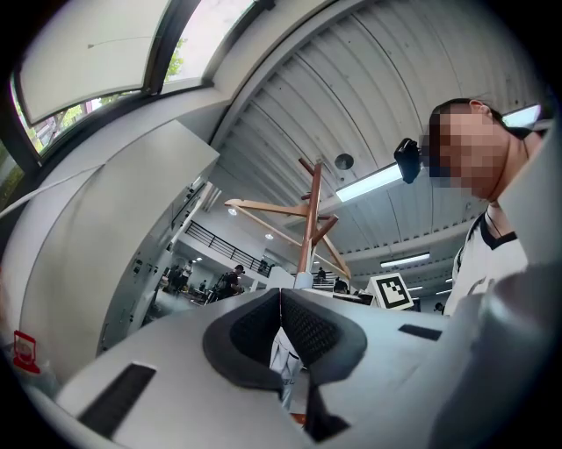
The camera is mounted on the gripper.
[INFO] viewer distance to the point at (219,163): 2.116 meters
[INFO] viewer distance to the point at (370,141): 1.272 meters
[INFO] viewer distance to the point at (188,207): 0.884 meters
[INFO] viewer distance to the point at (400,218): 1.975 meters
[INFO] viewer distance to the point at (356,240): 2.901 meters
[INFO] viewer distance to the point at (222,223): 6.449 meters
